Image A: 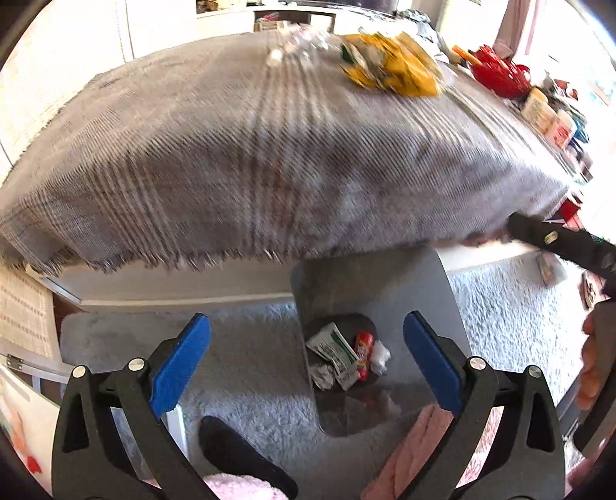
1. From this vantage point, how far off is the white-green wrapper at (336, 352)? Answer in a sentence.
In camera coordinates, the white-green wrapper at (336, 352) has a depth of 38.4 cm.
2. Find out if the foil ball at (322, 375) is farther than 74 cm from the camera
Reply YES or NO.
NO
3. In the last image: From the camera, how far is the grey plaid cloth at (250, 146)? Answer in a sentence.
The camera sees the grey plaid cloth at (250, 146) at a depth of 13.2 cm.
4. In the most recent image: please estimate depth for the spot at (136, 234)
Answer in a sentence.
The distance between the lens and the spot at (136, 234) is 17.2 cm.
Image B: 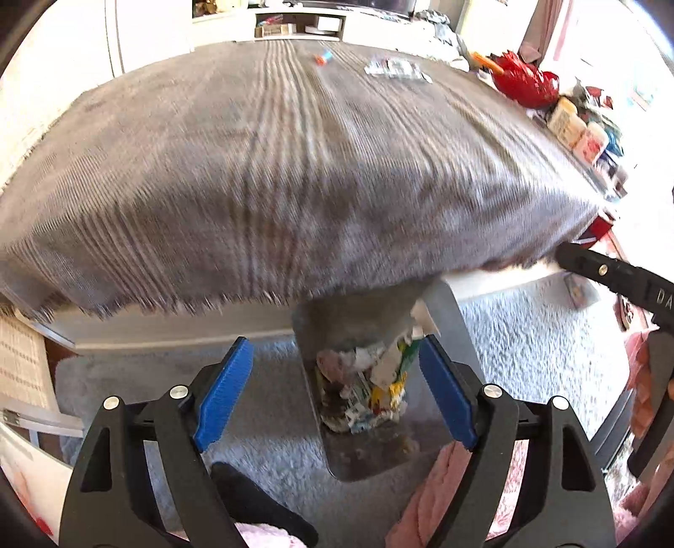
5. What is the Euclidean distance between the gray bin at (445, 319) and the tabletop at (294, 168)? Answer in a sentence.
As the crow flies, the gray bin at (445, 319) to the tabletop at (294, 168) is 23.4 cm.
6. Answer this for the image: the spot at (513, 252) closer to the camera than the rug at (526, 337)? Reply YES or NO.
YES
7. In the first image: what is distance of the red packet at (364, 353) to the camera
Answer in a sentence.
The z-distance from the camera to the red packet at (364, 353) is 39.0 cm.
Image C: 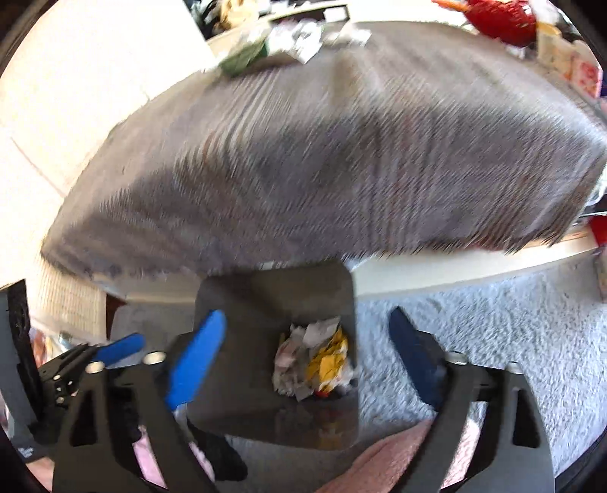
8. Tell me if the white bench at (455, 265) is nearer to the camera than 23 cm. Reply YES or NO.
NO
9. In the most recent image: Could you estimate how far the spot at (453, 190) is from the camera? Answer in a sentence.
Relative to the camera, the spot at (453, 190) sits at a depth of 14.2 cm.
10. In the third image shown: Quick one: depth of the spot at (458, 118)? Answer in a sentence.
Along the camera's viewing axis, the spot at (458, 118) is 9.4 cm out.
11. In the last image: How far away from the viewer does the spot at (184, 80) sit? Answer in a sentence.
The picture puts the spot at (184, 80) at a depth of 41.3 cm.
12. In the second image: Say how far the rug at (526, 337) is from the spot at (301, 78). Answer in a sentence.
Going straight from the rug at (526, 337) to the spot at (301, 78) covers 73.5 cm.
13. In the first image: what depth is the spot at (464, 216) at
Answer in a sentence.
The estimated depth of the spot at (464, 216) from the camera is 24.3 cm.
